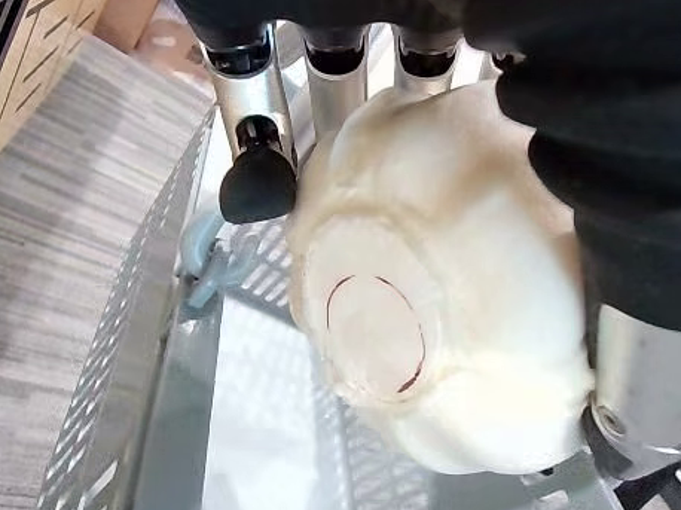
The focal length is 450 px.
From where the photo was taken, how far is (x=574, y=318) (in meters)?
0.084

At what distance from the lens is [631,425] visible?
0.083m

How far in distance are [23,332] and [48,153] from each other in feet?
1.405

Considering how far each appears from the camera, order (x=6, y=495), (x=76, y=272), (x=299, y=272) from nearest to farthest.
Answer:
(x=299, y=272), (x=6, y=495), (x=76, y=272)

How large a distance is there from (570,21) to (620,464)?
0.289 feet

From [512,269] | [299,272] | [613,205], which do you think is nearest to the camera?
[613,205]

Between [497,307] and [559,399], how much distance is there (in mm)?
26

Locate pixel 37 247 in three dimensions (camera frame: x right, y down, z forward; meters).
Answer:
(-0.570, -0.012, 0.927)

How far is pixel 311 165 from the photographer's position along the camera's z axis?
0.118m

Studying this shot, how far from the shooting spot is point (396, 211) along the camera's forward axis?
0.314 ft

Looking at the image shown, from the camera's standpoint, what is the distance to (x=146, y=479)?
0.453 feet

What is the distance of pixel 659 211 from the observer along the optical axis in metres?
0.056

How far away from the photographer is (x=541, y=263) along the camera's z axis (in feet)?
0.269

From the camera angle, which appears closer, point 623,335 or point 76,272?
point 623,335

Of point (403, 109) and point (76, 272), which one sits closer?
point (403, 109)

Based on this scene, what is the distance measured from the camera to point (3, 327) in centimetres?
77.1

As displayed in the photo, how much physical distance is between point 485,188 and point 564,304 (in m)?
0.028

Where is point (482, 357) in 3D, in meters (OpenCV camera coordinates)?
(0.031, 0.022, 0.093)

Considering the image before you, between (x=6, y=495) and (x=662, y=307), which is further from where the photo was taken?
(x=6, y=495)

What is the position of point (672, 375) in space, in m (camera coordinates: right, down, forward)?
(0.059, 0.021, 0.073)

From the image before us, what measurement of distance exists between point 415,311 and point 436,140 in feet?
0.121

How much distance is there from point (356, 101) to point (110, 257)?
102.5 centimetres

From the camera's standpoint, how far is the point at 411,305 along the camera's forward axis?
0.098 m
